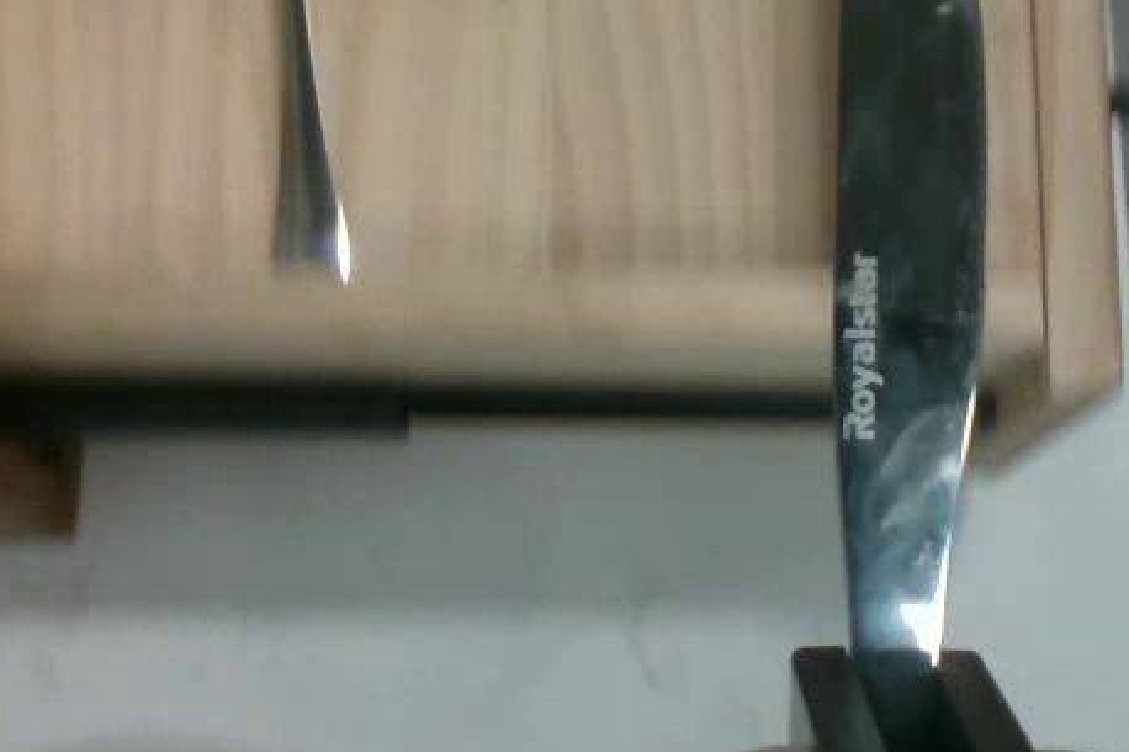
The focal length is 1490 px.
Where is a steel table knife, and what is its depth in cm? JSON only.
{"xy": [903, 294], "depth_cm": 17.4}
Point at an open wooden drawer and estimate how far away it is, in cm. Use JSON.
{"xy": [469, 329], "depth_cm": 35.5}
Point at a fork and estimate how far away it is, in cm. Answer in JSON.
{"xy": [309, 149], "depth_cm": 44.1}
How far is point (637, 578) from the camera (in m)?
0.428
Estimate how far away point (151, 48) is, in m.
0.452
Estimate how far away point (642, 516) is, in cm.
43.2
